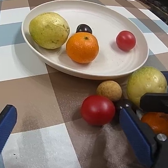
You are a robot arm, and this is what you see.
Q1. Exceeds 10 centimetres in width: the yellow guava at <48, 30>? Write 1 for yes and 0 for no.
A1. 0

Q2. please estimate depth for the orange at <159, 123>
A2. 11 centimetres

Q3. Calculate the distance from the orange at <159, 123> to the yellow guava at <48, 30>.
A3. 16 centimetres

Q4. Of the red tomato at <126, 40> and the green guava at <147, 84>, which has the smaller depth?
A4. the green guava

